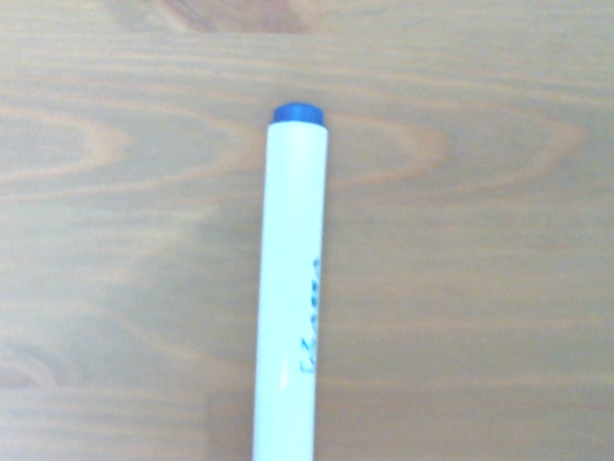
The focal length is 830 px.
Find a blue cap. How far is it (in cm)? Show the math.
Pixel: (298, 112)
Edge pixels: (276, 112), (322, 114)
Apparent size = sqrt((322 - 276)^2 + (114 - 112)^2) = 46 px
Actual size: about 1.2 cm
Depth = focal length * actual size / apparent size = 830 * 1.2 / 46 = 21.7 cm
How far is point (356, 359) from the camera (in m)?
0.21
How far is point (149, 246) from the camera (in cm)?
21.4
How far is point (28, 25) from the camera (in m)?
0.22
